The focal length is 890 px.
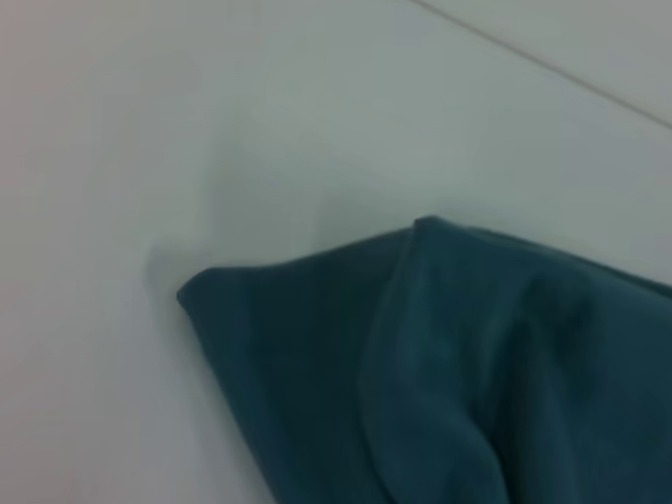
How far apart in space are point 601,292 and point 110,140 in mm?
150

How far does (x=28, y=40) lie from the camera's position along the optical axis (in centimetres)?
23.1

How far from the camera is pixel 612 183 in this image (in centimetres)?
29.8

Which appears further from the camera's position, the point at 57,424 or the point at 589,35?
the point at 589,35

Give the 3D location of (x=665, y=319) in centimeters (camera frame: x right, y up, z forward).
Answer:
(10.2, -2.1, 28.0)

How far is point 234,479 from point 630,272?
0.147m

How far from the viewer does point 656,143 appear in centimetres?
31.4

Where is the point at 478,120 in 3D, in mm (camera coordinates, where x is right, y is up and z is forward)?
(45, 42, 285)

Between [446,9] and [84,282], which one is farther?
[446,9]

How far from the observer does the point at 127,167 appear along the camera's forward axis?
0.228 metres

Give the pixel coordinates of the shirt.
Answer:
(503, 418)

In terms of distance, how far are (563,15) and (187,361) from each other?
0.195m

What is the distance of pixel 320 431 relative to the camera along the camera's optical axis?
0.223 metres

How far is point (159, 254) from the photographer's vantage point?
221 millimetres

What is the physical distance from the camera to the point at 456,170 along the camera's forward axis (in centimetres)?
27.3

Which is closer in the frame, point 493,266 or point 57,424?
point 57,424

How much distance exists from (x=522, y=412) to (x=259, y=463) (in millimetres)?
83

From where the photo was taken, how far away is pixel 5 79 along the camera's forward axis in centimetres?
22.4
